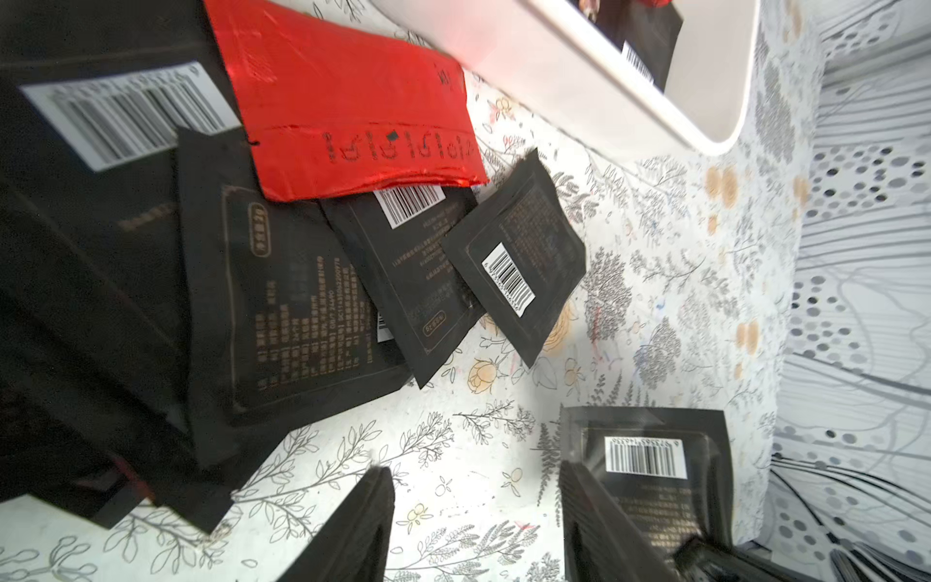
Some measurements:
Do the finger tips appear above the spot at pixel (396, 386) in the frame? No
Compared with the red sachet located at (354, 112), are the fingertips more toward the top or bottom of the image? Bottom
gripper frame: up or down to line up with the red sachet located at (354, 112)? Up
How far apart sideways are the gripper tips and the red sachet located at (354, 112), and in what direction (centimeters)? Left 3.8 cm
